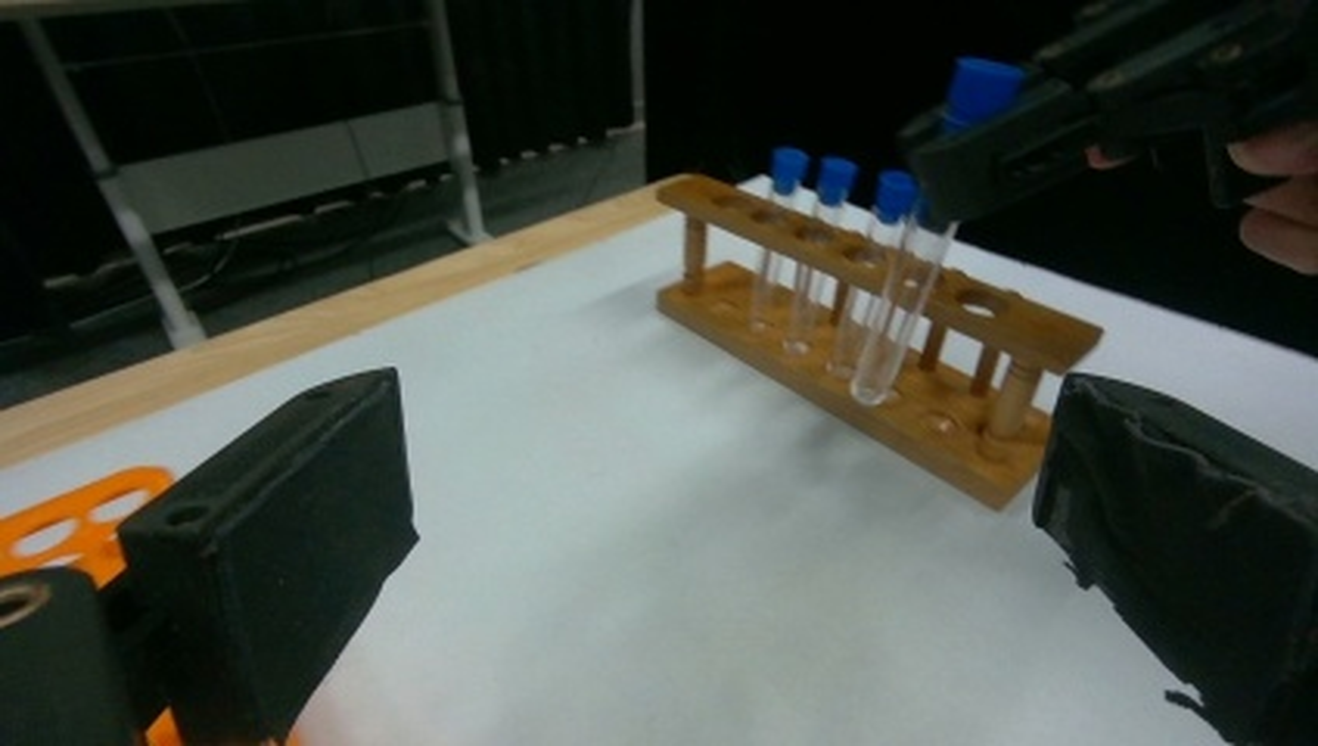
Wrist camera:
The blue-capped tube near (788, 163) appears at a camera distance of 13.2 inches.
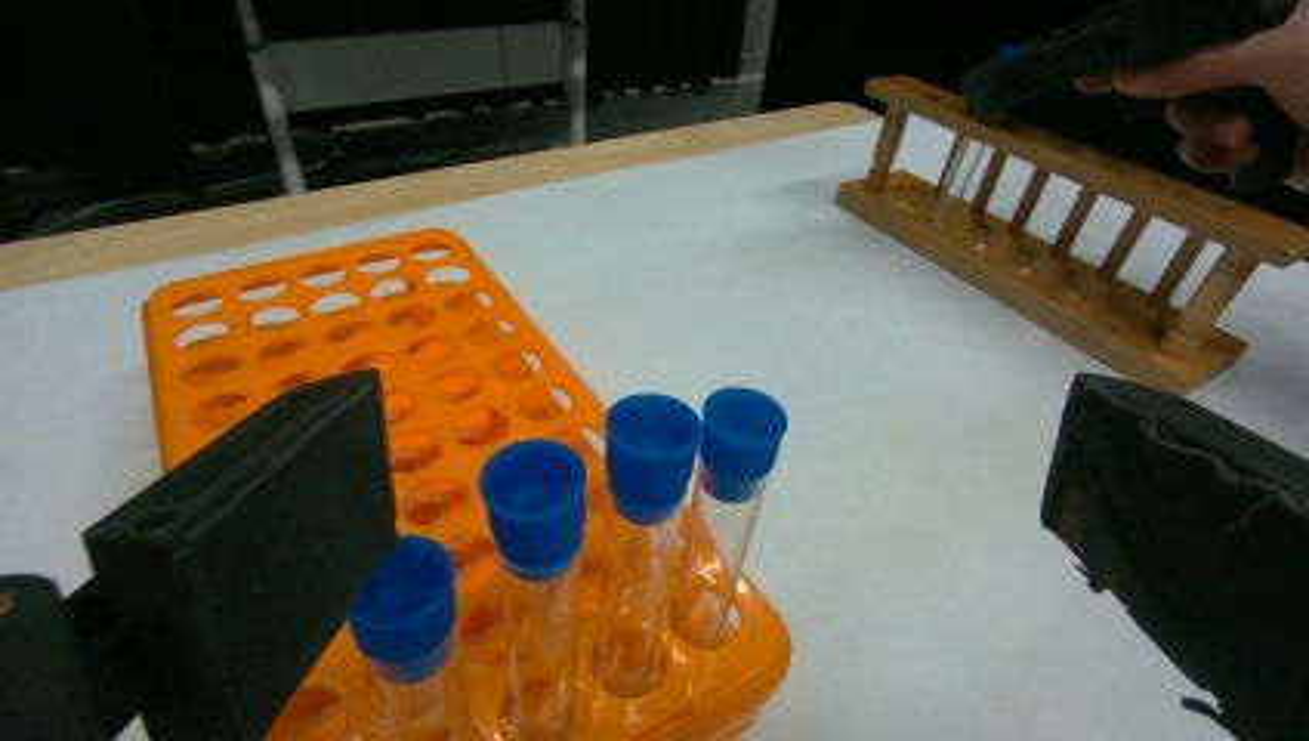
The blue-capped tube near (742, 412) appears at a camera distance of 5.2 inches.
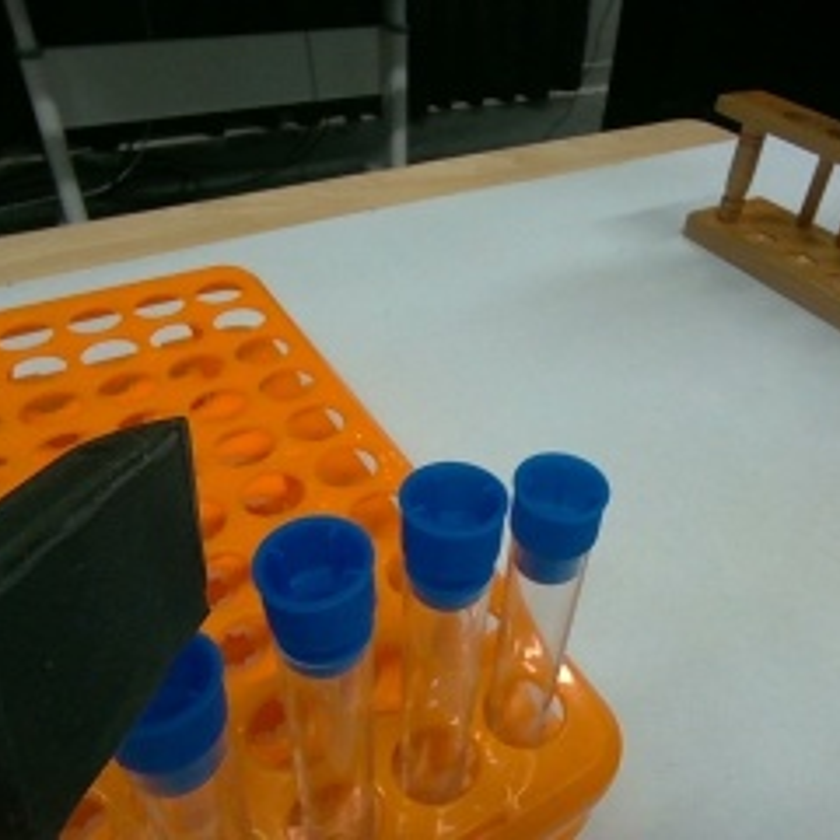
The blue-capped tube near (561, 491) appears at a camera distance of 5.2 inches.
